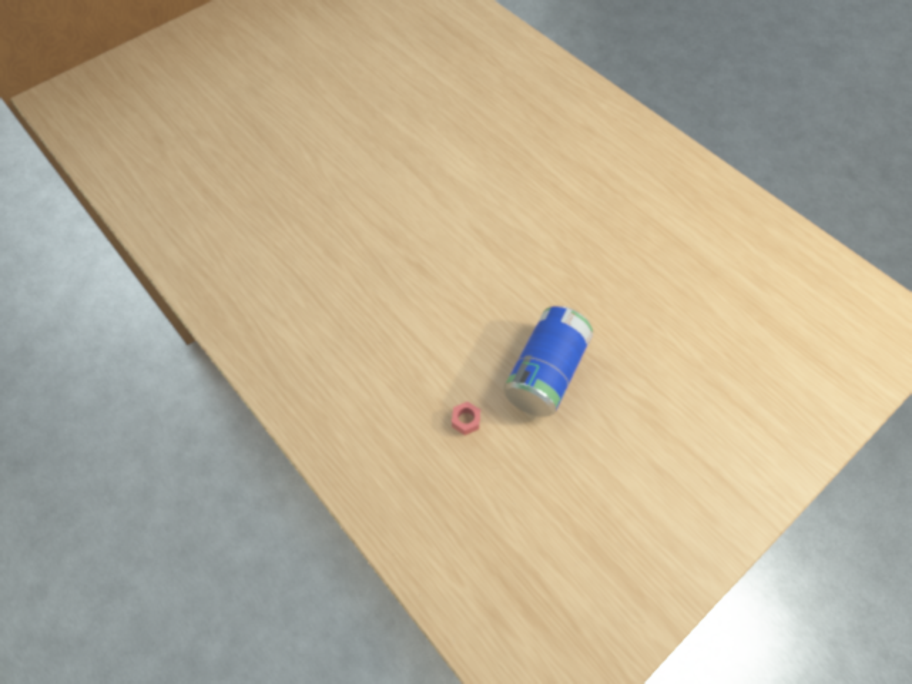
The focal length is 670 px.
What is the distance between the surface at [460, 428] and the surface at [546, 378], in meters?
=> Roughly 0.11 m.
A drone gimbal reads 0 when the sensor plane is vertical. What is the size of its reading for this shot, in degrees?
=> Roughly 61°.
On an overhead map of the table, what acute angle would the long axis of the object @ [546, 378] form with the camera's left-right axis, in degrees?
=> Roughly 63°.
